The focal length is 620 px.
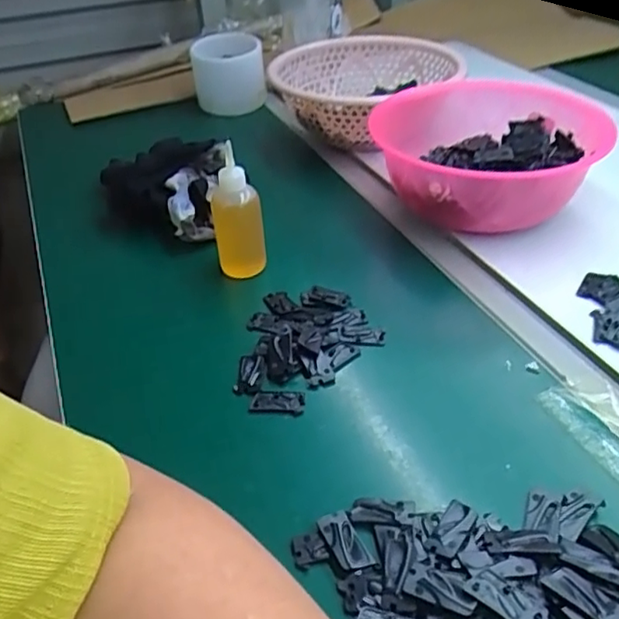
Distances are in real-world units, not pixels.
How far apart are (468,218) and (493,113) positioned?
147mm

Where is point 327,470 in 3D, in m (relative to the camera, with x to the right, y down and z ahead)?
(0.010, 0.091, 0.350)

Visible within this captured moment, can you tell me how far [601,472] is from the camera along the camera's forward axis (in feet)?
1.120

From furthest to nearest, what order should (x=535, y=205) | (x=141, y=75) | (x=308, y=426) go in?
(x=141, y=75) > (x=535, y=205) > (x=308, y=426)

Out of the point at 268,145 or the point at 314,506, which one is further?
the point at 268,145

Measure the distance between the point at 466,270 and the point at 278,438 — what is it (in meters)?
0.234

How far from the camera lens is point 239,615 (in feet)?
0.702

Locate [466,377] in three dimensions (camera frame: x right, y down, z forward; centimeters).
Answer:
(10.5, 4.6, 41.3)

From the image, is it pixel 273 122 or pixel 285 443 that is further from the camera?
pixel 273 122

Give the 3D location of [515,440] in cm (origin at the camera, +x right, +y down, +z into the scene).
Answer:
(12.0, 7.6, 35.9)

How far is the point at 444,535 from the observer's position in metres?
0.310

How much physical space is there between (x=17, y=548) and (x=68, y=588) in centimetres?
2.7

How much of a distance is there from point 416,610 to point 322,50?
0.573m

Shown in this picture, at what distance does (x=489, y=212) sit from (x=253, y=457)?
0.838 feet

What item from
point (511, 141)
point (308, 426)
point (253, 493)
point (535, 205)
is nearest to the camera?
point (253, 493)

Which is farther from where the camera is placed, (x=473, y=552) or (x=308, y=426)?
(x=308, y=426)

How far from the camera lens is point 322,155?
663 millimetres

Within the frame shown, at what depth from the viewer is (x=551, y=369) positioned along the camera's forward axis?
403 mm

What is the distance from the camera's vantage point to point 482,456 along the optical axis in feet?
1.153

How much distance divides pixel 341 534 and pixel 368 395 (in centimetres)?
10.3

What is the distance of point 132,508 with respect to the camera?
9.69 inches

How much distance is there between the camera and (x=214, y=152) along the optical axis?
551mm

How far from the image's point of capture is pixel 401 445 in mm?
365
